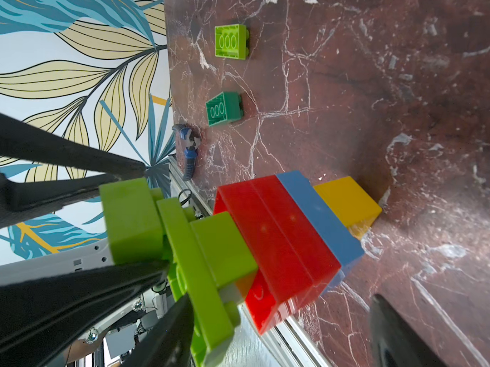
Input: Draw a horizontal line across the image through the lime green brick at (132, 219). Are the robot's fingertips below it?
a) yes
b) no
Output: a
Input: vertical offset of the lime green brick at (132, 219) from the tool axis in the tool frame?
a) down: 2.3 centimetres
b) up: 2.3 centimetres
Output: b
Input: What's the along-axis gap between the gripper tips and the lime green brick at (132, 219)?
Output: 2.1 centimetres
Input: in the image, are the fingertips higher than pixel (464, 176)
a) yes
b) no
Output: b
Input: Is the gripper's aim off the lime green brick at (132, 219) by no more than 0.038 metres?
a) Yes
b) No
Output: b
